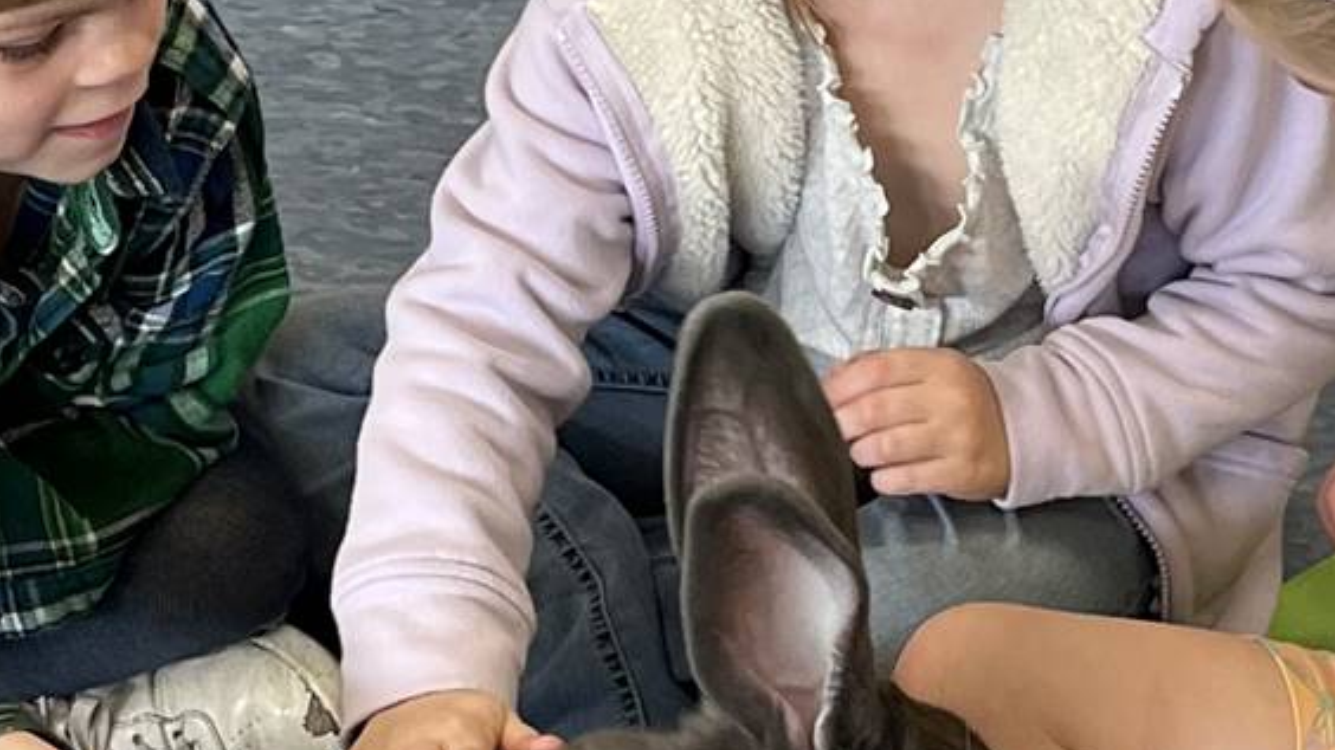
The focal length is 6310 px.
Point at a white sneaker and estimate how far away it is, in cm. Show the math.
Position in the image: (214, 722)
Edges: (50, 736), (337, 706)
Span in the image = √((337 − 50)² + (736 − 706)²) = 289 px
True span ≈ 10.9 cm
Distance from the camera = focal length × true span ÷ span in the image = 6310 × 10.9 ÷ 289 = 238.0 cm
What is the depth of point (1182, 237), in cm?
242.5
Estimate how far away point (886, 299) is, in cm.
240.3
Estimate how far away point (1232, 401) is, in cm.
239.1
